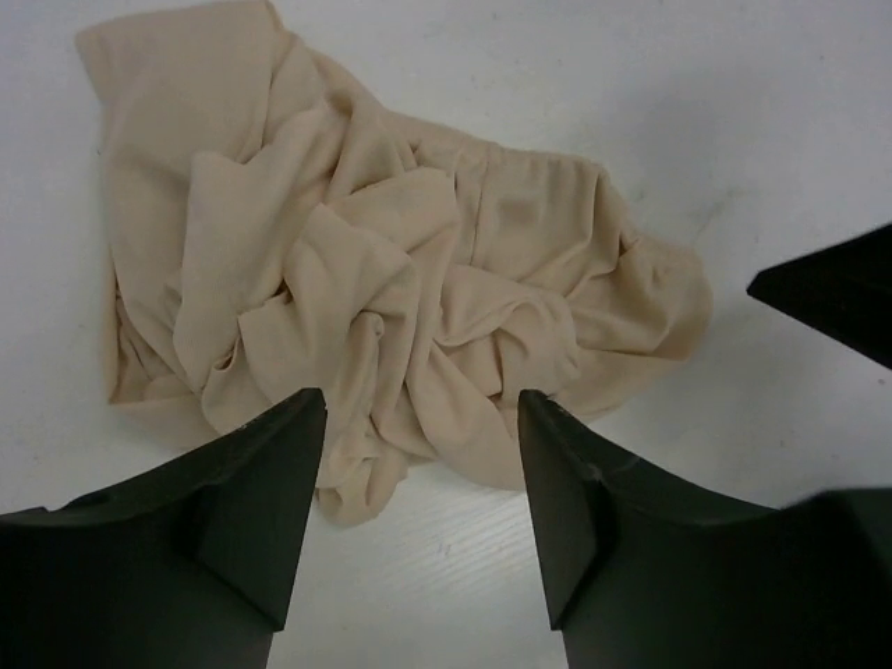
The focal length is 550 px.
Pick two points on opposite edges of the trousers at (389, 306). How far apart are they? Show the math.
Actual size ≈ 30.9 cm
Opposite edges: (103, 164), (605, 413)
Size in pixels = sqrt((605 - 103)^2 + (413 - 164)^2) = 560 px
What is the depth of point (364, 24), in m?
0.321
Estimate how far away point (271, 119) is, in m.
0.302
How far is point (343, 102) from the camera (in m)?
0.303
